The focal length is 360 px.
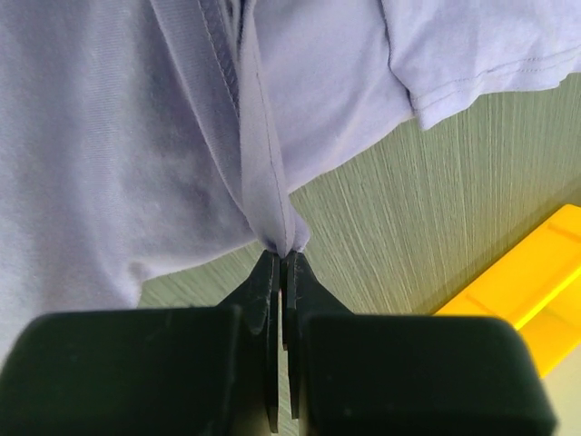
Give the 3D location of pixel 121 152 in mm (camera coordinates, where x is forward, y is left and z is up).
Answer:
(148, 71, 27)

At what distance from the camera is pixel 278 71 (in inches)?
6.49

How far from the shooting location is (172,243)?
173 mm

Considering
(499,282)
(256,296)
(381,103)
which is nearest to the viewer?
(256,296)

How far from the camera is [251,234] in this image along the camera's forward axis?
0.628 feet

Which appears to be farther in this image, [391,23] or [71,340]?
[391,23]

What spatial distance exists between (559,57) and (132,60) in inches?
9.86

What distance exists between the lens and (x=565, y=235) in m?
0.360

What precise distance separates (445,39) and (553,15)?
82mm

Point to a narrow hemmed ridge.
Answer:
(260, 164)

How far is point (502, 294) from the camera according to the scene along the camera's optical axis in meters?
0.338

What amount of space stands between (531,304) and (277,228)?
29.3 centimetres

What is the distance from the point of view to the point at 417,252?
289mm

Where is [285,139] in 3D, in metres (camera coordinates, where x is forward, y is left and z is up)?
(0.178, 0.003, 0.039)

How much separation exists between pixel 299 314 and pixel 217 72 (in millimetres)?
112

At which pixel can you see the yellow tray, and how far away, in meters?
(536, 272), 0.341 meters

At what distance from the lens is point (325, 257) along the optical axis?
0.235 meters

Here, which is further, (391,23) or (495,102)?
(495,102)

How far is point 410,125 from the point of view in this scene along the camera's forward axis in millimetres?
218
